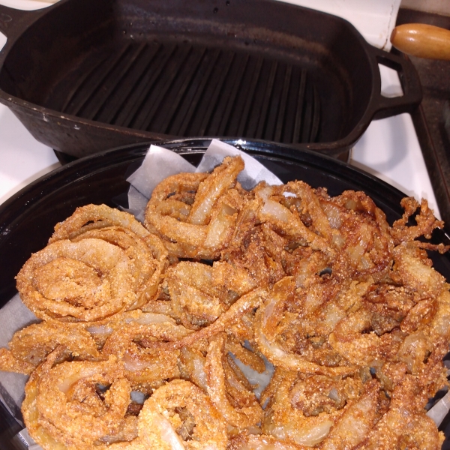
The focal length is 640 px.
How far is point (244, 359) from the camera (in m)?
0.433
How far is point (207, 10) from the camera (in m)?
0.684
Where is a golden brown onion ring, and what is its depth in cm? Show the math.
Position in the image: (78, 280)
Endpoints: (18, 283), (133, 279)
Size in the image = √((133 - 18)² + (283 - 279)²) = 115 px
Real size ≈ 7.8 cm
Distance = focal length · real size / size in the image = 640 · 7.8 / 115 = 43.4 cm
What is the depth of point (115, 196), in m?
0.491
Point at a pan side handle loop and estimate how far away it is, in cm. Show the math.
Position in the image: (406, 83)
Endpoints: (397, 114), (400, 55)
Size in the image = √((400 - 397)² + (114 - 55)²) = 59 px
Real size ≈ 5.1 cm
Distance = focal length · real size / size in the image = 640 · 5.1 / 59 = 55.3 cm
